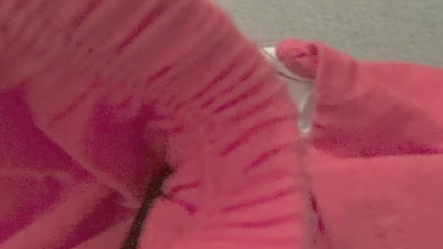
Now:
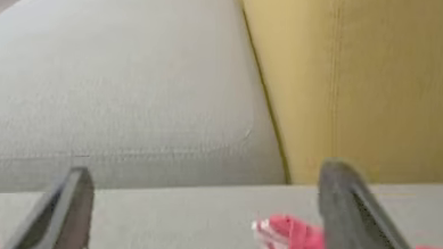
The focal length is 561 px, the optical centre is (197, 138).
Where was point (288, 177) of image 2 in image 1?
out of view
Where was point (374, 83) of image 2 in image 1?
out of view
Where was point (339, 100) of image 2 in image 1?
out of view
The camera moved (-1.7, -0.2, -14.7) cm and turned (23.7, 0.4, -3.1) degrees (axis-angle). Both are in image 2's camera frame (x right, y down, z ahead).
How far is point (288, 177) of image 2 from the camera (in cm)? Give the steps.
Same point in image 1: out of view, so can't triangulate
Depth ≈ 65.7 cm
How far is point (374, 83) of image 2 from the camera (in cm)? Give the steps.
Same point in image 1: out of view, so can't triangulate
Depth ≈ 50.9 cm
